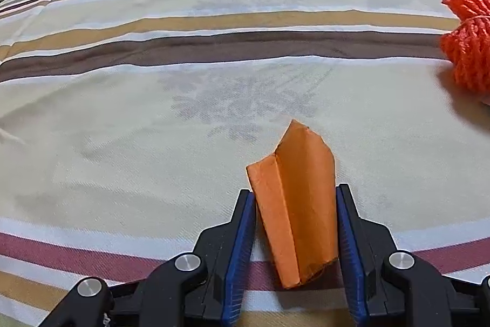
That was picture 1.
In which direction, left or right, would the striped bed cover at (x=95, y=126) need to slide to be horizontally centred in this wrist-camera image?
right
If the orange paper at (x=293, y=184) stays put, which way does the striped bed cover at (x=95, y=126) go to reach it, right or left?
right
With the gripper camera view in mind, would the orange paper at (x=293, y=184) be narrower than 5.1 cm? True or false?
true
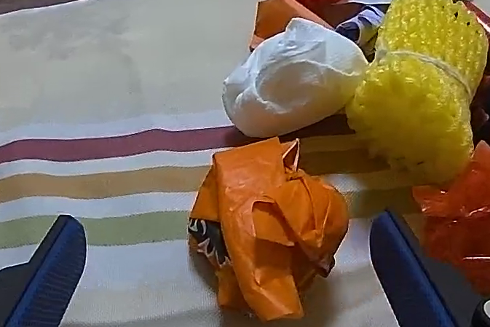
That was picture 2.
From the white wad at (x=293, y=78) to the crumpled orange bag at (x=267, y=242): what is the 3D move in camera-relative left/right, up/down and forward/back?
left by 1.3 cm, down by 4.5 cm, back by 4.2 cm
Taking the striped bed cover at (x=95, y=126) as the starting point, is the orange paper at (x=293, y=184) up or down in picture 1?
down
